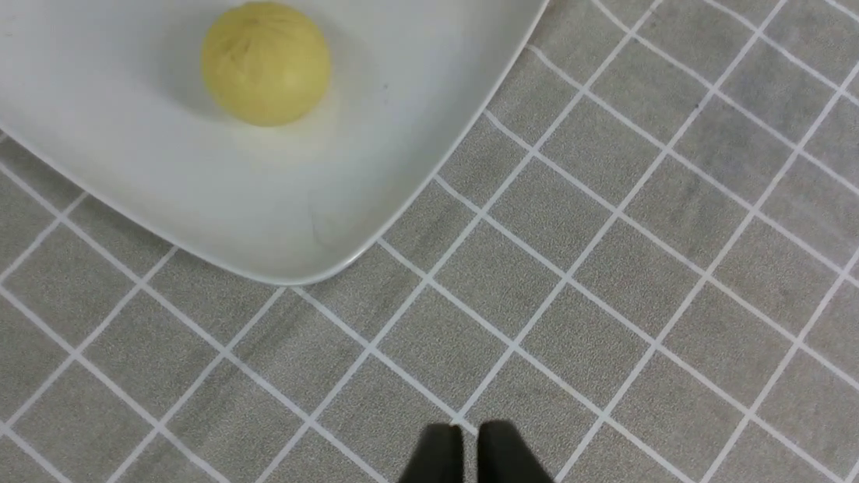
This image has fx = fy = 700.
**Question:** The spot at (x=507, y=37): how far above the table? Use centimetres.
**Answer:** Its height is 1.7 cm.

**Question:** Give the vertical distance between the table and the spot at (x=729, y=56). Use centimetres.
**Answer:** It's 0.0 cm up.

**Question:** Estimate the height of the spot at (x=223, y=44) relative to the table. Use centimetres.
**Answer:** It's 4.2 cm up.

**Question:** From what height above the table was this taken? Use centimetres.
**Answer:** It's 30.8 cm up.

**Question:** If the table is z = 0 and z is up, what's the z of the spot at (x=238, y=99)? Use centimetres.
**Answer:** Its height is 3.4 cm.

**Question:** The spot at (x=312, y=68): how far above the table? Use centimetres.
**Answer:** It's 3.5 cm up.

